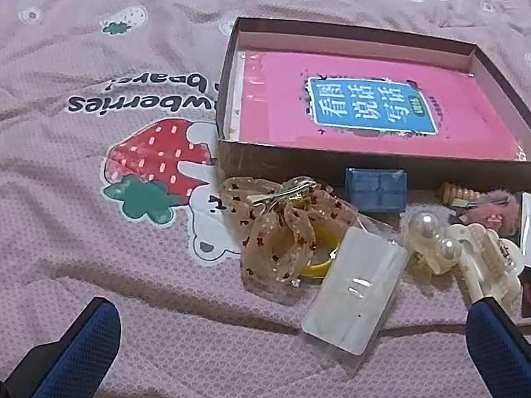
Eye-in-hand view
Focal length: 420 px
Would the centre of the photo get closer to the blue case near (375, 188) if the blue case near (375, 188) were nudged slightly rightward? no
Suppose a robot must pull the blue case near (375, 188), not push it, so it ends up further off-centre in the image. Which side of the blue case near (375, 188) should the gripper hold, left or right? right
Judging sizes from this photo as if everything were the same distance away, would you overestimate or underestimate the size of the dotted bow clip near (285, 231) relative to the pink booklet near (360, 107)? overestimate
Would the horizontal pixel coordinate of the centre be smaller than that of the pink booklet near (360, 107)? yes
